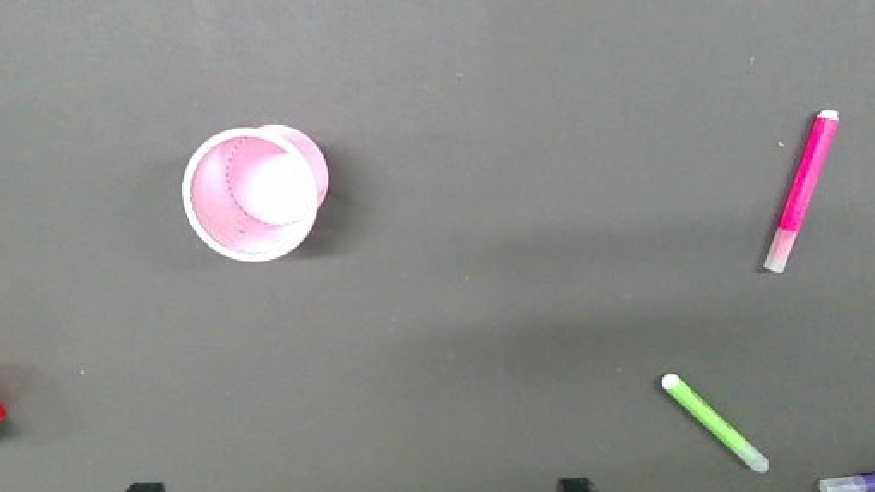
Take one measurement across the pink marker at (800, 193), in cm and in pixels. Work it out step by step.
Real size ≈ 13.4 cm
Opposite edges: (774, 271), (830, 109)
Apparent size = √((830 − 774)² + (271 − 109)²) = 171 px
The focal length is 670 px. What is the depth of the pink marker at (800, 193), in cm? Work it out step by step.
Distance from the camera = focal length × real size ÷ apparent size = 670 × 13.4 ÷ 171 = 52.5 cm
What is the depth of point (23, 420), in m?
0.594
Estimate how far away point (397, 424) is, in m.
0.595
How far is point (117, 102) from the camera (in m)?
0.518
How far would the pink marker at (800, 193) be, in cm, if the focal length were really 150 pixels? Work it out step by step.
Distance from the camera = focal length × real size ÷ apparent size = 150 × 13.4 ÷ 171 = 11.8 cm
